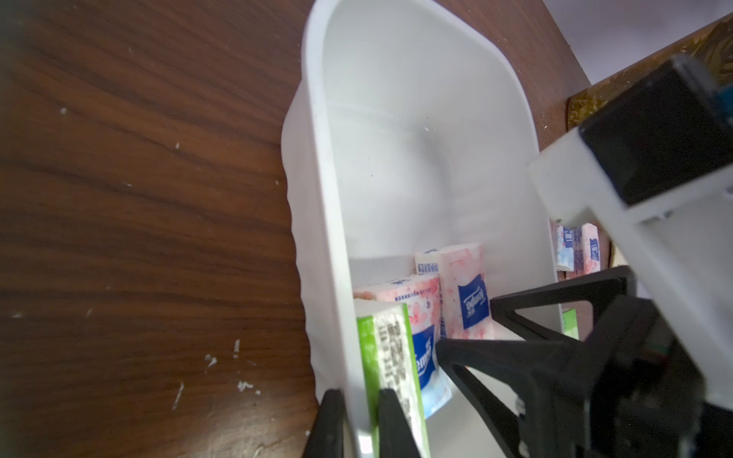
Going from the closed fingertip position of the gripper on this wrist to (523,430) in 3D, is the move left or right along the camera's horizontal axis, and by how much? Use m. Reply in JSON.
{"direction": "right", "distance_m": 0.069}

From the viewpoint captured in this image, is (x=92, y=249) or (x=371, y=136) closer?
(x=92, y=249)

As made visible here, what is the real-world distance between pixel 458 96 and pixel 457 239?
3.93 inches

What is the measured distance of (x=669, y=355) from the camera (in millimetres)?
91

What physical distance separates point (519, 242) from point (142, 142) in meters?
0.224

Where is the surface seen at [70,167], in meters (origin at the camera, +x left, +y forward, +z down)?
(0.104, 0.090, -0.026)

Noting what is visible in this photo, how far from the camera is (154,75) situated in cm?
10.6

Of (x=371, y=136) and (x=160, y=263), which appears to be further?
(x=371, y=136)

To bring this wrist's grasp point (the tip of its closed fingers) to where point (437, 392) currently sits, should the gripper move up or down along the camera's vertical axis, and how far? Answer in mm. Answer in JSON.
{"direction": "down", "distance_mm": 29}

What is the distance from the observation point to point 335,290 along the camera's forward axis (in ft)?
0.269

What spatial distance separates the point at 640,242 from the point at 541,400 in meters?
0.063

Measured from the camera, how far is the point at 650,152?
0.076 m

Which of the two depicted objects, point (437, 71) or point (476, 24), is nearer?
point (437, 71)

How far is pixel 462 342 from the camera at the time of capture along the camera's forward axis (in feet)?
0.473

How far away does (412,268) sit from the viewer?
7.19 inches

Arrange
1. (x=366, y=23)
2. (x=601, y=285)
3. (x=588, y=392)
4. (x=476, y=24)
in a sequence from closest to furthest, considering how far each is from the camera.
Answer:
(x=588, y=392) → (x=366, y=23) → (x=601, y=285) → (x=476, y=24)

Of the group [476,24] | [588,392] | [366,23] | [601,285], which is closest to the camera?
[588,392]

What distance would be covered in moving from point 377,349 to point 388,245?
0.083m

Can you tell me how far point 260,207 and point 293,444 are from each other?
11.1 cm

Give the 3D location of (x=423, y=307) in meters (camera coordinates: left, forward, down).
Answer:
(-0.032, 0.147, 0.032)

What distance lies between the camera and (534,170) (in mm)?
106

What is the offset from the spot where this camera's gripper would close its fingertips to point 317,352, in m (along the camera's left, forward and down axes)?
(0.024, 0.031, -0.002)

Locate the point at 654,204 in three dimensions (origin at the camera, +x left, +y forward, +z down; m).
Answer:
(-0.087, 0.078, -0.012)

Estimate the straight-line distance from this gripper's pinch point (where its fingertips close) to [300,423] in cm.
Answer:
5.9

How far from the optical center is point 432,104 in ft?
0.577

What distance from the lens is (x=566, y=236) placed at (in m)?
0.283

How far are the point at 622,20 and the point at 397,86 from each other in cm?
51.4
